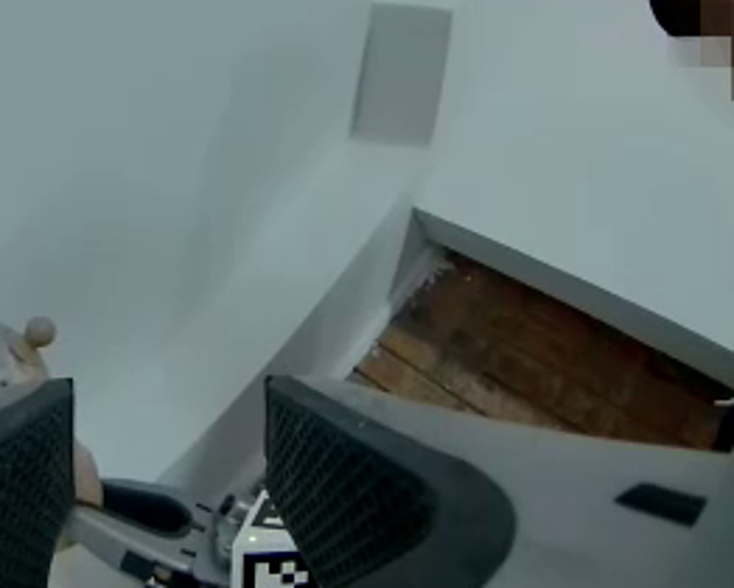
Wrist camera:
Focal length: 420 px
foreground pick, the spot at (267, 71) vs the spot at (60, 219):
the spot at (60, 219)
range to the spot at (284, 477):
4 inches
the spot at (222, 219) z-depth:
22 inches
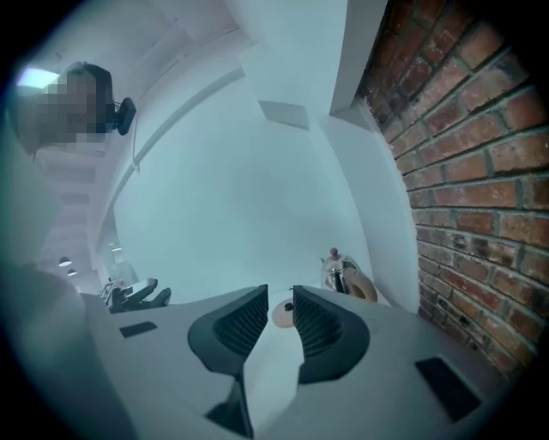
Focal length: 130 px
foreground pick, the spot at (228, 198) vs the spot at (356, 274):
the spot at (356, 274)
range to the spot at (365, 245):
15 inches
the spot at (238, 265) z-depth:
26 inches
